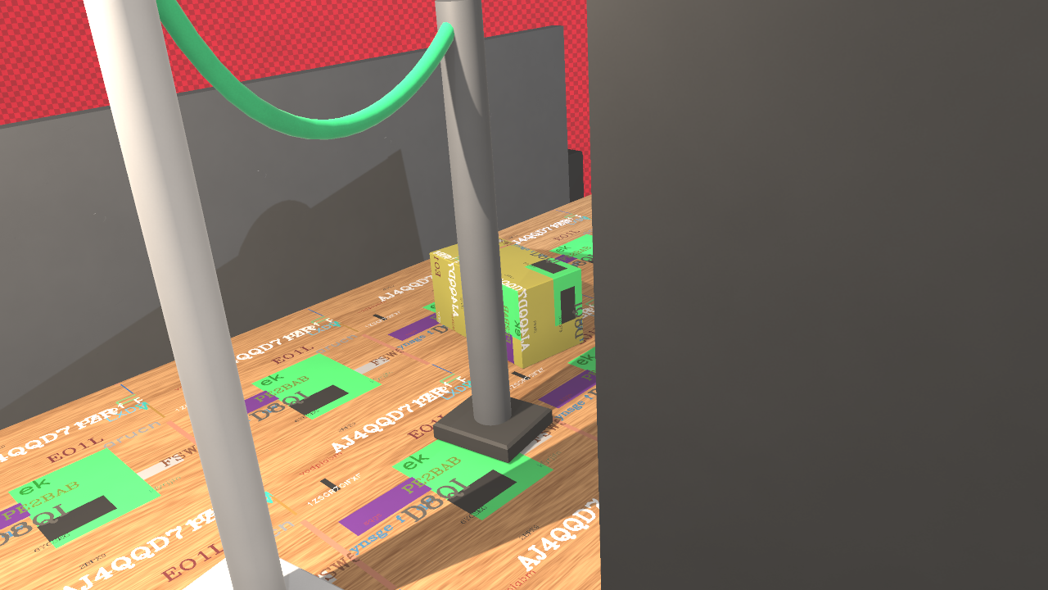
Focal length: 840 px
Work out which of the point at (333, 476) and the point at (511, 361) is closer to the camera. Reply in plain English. Looks like the point at (333, 476).
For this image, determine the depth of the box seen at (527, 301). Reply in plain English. Around 699 millimetres.
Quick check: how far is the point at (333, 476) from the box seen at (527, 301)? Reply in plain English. About 214 millimetres apart.
